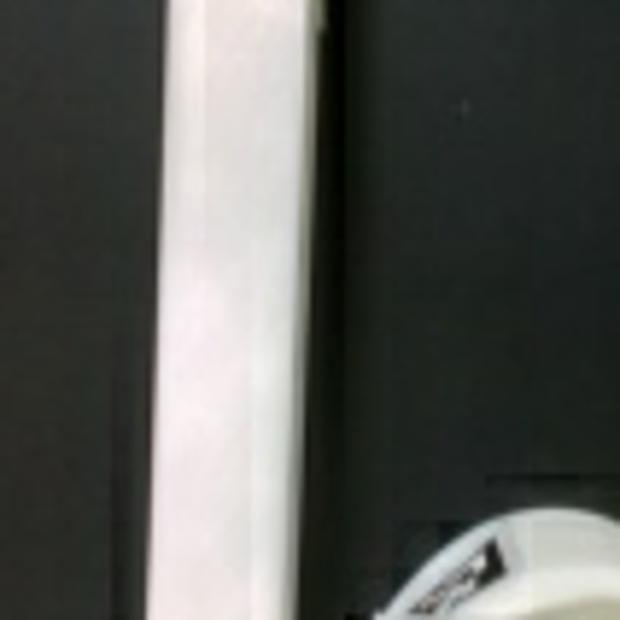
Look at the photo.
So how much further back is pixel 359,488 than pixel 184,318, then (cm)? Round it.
3 cm
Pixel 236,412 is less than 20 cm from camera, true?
yes
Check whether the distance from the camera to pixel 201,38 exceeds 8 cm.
yes
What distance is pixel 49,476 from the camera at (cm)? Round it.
18 cm
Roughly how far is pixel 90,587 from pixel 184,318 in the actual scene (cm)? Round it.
5 cm
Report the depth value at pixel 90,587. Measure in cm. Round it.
18 cm
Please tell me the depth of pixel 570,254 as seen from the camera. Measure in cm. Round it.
17 cm
